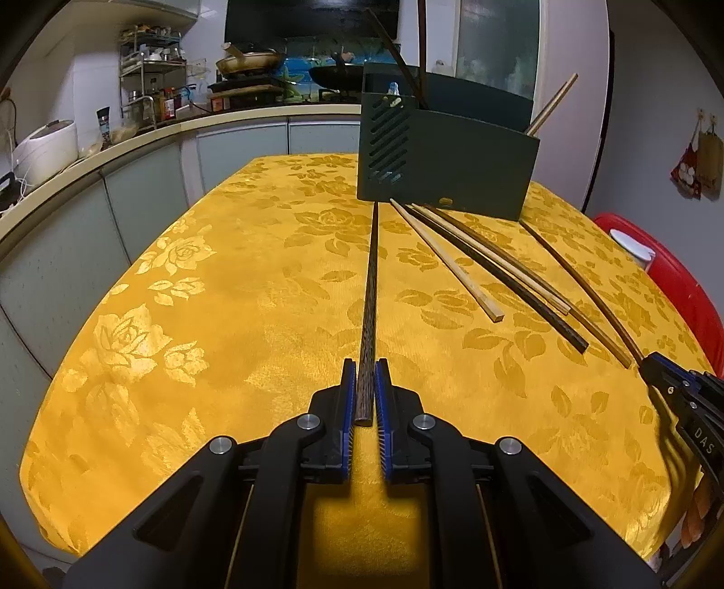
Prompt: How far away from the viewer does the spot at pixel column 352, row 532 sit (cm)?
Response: About 7.5 cm.

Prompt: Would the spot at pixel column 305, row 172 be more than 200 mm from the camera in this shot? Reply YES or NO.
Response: YES.

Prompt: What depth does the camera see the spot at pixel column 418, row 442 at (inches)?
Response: About 2.8 in.

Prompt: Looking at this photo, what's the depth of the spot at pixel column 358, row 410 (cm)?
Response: About 11.4 cm.

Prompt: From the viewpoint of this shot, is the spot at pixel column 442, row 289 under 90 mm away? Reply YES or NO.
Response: NO.

